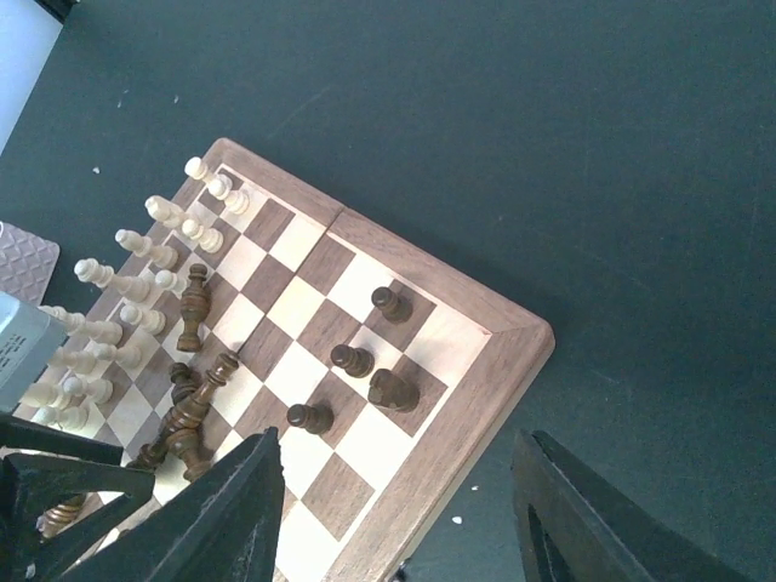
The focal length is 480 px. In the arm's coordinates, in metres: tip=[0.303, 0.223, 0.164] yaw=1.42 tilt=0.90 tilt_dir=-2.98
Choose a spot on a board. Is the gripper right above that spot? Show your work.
Board: at (300, 263)
Where the gripper would land: (511, 474)
Offset right in the image ≈ -0.111 m
Offset up in the image ≈ 0.121 m
Image right, in the arm's axes = (cos(yaw), sin(yaw)) = (cos(1.42), sin(1.42)) = (0.150, 0.989)
Image up, in the arm's axes = (-sin(yaw), cos(yaw)) = (-0.989, 0.150)
Move = offset right · image right + offset up · image up = -0.111 · (0.150, 0.989) + 0.121 · (-0.989, 0.150) = (-0.136, -0.092) m
New position = tip + move = (0.303, 0.223) + (-0.136, -0.092) = (0.167, 0.131) m
Distance to move = √((-0.136)² + (-0.092)²) = 0.164 m
Lined up (within 0.02 m)? 0.164 ≥ 0.02, so no
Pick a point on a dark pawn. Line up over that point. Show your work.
Dark pawn: at (394, 306)
Where the gripper would land: (511, 474)
Offset right in the image ≈ -0.043 m
Offset up in the image ≈ 0.078 m
Image right, in the arm's axes = (cos(yaw), sin(yaw)) = (cos(1.42), sin(1.42)) = (0.150, 0.989)
Image up, in the arm's axes = (-sin(yaw), cos(yaw)) = (-0.989, 0.150)
Move = offset right · image right + offset up · image up = -0.043 · (0.150, 0.989) + 0.078 · (-0.989, 0.150) = (-0.084, -0.031) m
New position = tip + move = (0.303, 0.223) + (-0.084, -0.031) = (0.219, 0.192) m
Distance to move = √((-0.084)² + (-0.031)²) = 0.090 m
Lined up to begin with (within 0.02 m)? 0.090 ≥ 0.02, so no
